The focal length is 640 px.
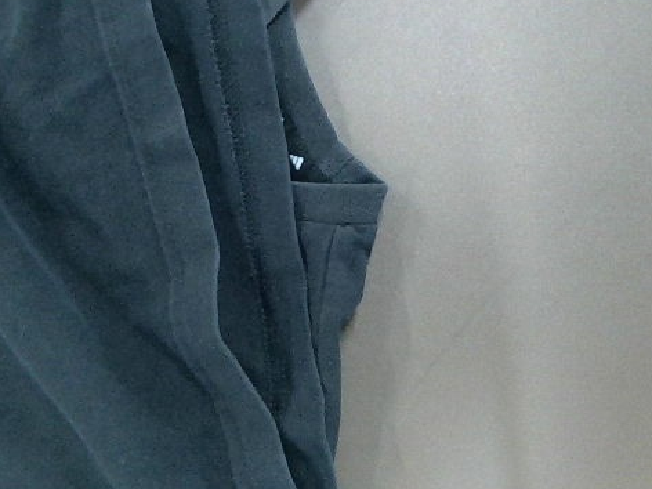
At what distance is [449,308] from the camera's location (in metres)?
0.25

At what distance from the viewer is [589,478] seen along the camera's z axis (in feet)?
0.79

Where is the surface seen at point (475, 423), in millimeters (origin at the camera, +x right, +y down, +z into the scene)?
(56, 67, 243)

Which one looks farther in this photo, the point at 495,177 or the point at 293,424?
the point at 495,177

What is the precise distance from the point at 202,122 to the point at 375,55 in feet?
0.24

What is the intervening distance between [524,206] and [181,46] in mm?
147

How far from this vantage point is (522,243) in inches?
9.75

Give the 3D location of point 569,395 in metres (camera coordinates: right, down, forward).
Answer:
(0.090, 0.056, 0.242)

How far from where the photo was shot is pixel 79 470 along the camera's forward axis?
23.0cm

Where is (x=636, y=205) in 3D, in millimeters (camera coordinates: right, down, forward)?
(116, -15, 247)

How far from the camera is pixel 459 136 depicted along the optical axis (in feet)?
0.82

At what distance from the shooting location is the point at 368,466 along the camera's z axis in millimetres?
242

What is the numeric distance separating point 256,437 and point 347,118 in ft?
0.41

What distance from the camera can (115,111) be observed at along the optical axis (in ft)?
0.79

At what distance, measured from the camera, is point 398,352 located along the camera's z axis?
24.6 cm

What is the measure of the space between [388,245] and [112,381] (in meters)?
0.12

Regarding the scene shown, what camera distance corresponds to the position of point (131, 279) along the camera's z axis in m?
0.24

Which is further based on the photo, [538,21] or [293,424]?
[538,21]

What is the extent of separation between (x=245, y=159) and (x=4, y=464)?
144 millimetres

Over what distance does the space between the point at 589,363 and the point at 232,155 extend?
15.5cm
